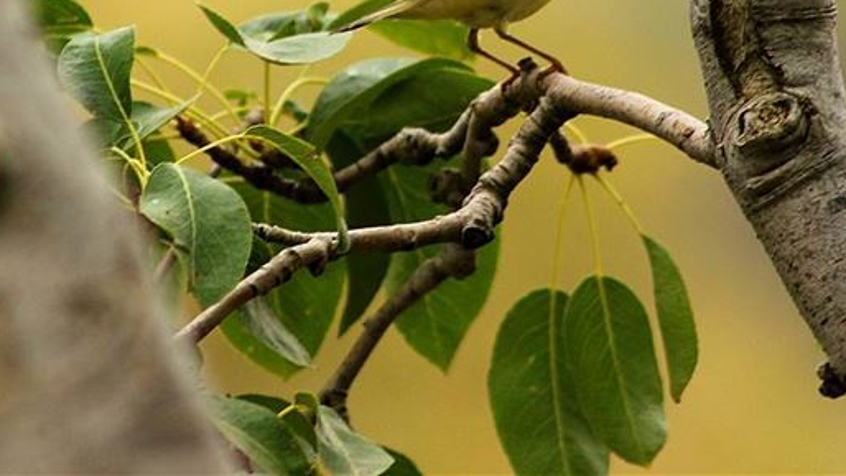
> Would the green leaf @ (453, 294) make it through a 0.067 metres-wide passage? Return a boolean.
True
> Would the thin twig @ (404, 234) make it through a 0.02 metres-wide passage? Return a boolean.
True
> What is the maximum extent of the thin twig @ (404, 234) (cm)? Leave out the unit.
15.6
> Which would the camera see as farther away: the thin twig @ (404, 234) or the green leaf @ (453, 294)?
green leaf
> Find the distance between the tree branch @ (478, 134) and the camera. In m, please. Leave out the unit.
0.931
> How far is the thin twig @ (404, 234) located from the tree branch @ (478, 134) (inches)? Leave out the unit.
4.7
